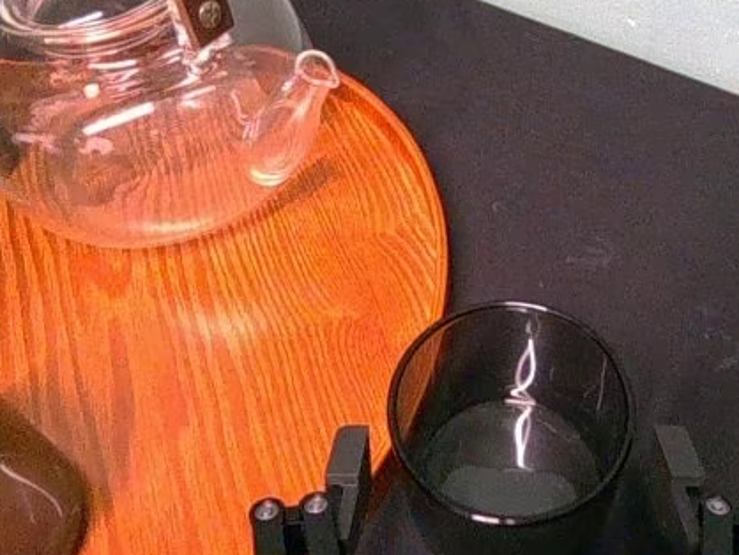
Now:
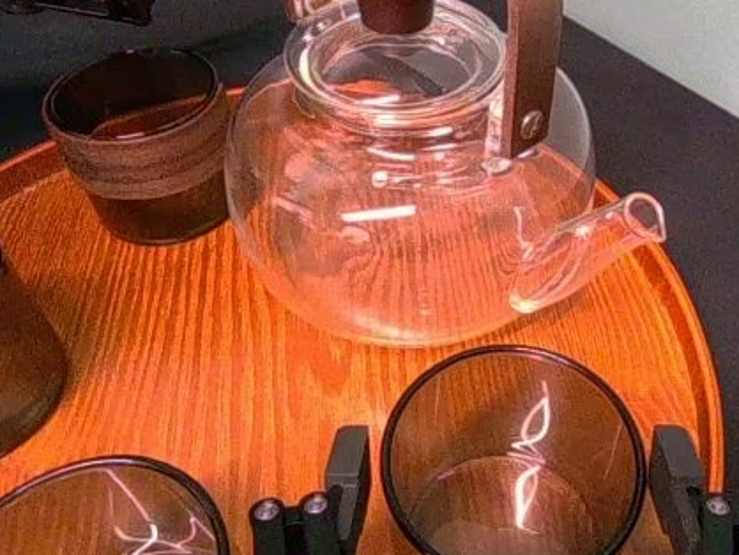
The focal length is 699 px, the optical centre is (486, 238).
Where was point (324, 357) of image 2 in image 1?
[106, 270]
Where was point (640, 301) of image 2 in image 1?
[386, 162]
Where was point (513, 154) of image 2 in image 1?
[203, 44]
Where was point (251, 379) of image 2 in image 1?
[41, 304]
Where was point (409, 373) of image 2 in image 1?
[185, 263]
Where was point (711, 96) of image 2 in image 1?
out of view
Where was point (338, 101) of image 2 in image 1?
[42, 30]
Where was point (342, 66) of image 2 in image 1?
[38, 0]
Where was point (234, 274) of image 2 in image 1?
[10, 224]
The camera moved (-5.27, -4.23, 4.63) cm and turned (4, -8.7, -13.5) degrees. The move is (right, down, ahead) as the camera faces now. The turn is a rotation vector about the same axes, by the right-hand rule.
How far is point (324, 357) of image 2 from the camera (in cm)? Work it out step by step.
Same point in image 1: (106, 270)
Lens distortion: small
Without the rotation = (106, 270) rotated by (-4, 8.7, 13.5) degrees = (230, 243)
Disparity in y = 243 - 357 = -114 px
Pixels from centre = 243 - 238 = 5 px
Depth = (focal length · move down - pixels from centre · move ahead) / disparity = (699 · (-4.23) - 5 · 4.63) / (-114) = (-2956.77 - 23.15) / (-114) = -2979.92 / (-114) = 26.1 cm
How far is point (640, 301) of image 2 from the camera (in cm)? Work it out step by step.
Same point in image 1: (386, 162)
Lens distortion: small
Without the rotation = (386, 162) rotated by (-4, 8.7, 13.5) degrees = (507, 203)
Disparity in x = 507 - 640 = -133 px
Pixels from centre = 507 - 486 = 21 px
Depth = (focal length · move right - pixels from centre · move ahead) / disparity = (699 · (-5.27) - 21 · 4.63) / (-133) = (-3683.73 - 97.23) / (-133) = -3780.96 / (-133) = 28.4 cm
